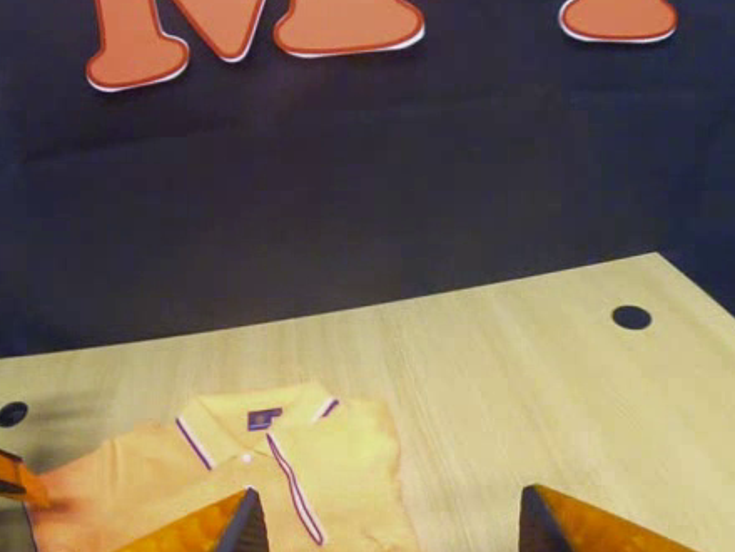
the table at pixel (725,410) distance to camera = 45 cm.
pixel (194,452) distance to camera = 50 cm.
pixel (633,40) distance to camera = 51 cm.
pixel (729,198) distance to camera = 66 cm.
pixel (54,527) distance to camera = 40 cm.
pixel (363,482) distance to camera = 44 cm.
